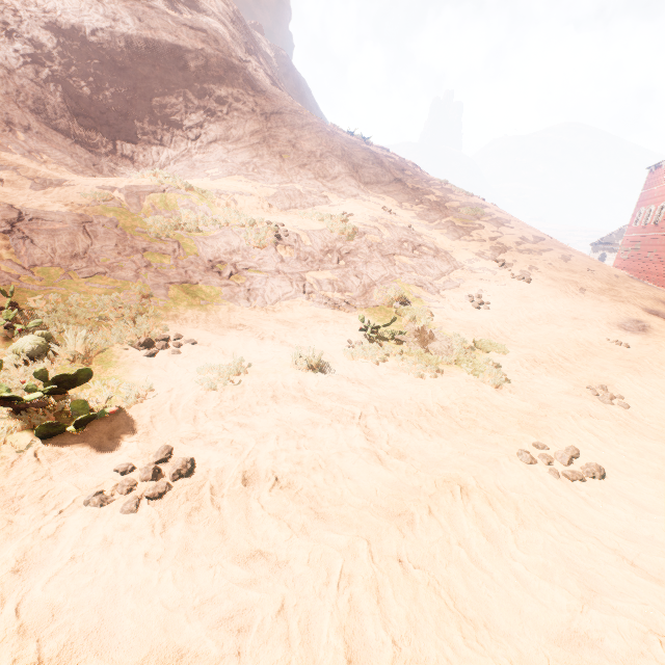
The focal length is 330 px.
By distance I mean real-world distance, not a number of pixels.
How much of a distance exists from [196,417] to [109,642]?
2.03 meters

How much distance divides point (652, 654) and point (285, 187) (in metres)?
13.2

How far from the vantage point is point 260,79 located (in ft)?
55.8

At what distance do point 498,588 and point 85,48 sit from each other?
1841 cm

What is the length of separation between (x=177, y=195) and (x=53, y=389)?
7147 mm

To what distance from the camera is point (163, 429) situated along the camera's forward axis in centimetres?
332

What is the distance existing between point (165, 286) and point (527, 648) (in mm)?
6964

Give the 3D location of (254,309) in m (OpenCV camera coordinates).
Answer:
(-1.64, -0.49, 6.95)

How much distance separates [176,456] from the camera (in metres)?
2.99

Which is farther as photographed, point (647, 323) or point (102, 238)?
point (647, 323)

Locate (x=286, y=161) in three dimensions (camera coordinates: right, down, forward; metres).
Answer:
(-1.90, -7.02, 13.66)

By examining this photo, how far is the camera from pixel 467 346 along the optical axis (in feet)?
23.2

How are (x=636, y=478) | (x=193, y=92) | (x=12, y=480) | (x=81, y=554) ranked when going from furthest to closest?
(x=193, y=92) → (x=636, y=478) → (x=12, y=480) → (x=81, y=554)

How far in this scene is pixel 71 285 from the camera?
577 centimetres

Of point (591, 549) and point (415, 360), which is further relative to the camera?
point (415, 360)

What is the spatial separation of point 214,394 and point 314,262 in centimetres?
556

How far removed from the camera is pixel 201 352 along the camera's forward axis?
199 inches

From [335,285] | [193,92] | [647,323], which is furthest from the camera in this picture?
[193,92]

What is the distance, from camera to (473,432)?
405 cm

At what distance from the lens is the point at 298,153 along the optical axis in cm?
1414

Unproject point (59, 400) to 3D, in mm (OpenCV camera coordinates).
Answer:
(-2799, 698, 3412)

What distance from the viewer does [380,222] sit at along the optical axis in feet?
36.5

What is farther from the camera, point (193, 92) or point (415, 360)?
point (193, 92)
